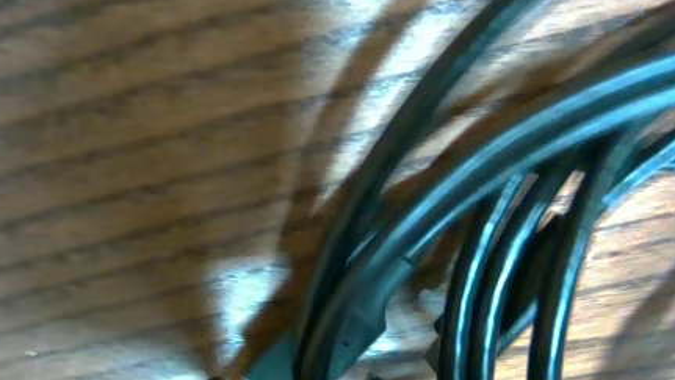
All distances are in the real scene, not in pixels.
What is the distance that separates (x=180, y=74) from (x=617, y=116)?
68 mm

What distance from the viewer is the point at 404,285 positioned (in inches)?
3.88

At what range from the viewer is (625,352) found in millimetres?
115

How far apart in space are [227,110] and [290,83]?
0.011m

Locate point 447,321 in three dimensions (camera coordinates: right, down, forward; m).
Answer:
(0.020, 0.024, 0.092)

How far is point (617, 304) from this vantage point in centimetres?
11.0

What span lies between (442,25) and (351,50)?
15 mm

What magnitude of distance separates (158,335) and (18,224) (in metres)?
0.032

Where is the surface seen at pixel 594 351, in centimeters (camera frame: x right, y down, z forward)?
(5.6, 3.6, 11.3)

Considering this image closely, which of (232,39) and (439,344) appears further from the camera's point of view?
(439,344)

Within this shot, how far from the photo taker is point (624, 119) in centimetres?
8.4

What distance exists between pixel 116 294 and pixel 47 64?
4.0 cm

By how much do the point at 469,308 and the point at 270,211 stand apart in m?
0.039

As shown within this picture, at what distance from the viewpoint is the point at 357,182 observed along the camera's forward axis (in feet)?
0.294

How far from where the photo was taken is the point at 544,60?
0.089 metres

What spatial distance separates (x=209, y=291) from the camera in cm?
9.1

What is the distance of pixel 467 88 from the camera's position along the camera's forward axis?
0.288 feet

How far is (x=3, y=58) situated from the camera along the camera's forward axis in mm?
73

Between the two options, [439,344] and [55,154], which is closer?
[55,154]

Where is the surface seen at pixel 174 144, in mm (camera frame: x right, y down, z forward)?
(-26, -7, 82)
